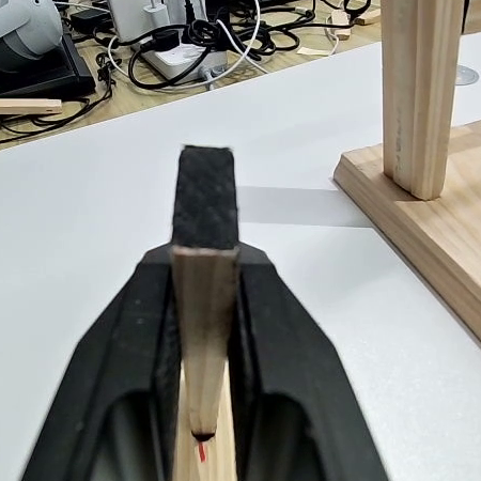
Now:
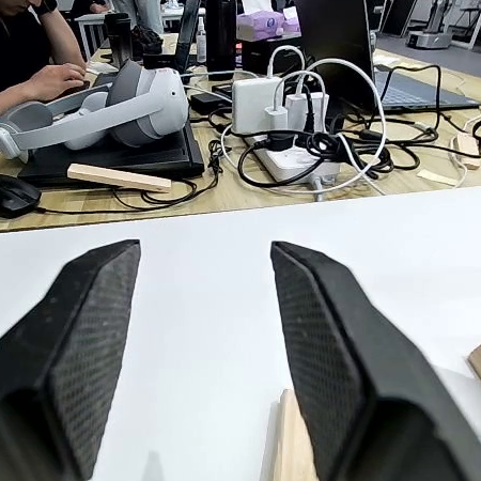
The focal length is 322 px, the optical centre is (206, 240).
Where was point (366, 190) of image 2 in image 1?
[253, 74]
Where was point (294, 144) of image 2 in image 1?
[181, 42]
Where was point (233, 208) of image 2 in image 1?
[129, 112]
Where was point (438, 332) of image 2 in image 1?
[312, 167]
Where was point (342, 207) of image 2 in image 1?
[232, 90]
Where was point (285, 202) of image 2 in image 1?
[180, 97]
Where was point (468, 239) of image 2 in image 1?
[338, 95]
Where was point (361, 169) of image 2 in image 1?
[243, 51]
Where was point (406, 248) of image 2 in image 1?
[288, 112]
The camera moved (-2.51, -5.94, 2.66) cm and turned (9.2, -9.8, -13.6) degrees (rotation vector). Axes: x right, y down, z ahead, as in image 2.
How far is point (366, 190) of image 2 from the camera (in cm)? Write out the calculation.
Same point in image 1: (253, 74)
Lens distortion: small
With the camera's turn undone = (253, 74) rotated by (-9.2, 9.8, 13.6) degrees = (338, 150)
Shift in y = 150 - 190 = -40 px
Pixels from centre = 150 - 240 = -90 px
Depth = (focal length × move down - pixels from centre × move ahead) / shift = (322 × (-5.94) - (-90) × 2.66) / (-40) = (-1912.68 - (-239.4)) / (-40) = -1673.28 / (-40) = 41.8 cm
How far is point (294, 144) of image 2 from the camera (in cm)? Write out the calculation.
Same point in image 1: (181, 42)
Lens distortion: small
With the camera's turn undone = (181, 42) rotated by (-9.2, 9.8, 13.6) degrees = (274, 111)
Shift in y = 111 - 144 = -33 px
Pixels from centre = 111 - 240 = -129 px
Depth = (focal length × move down - pixels from centre × move ahead) / shift = (322 × (-5.94) - (-129) × 2.66) / (-33) = (-1912.68 - (-343.14)) / (-33) = -1569.54 / (-33) = 47.6 cm
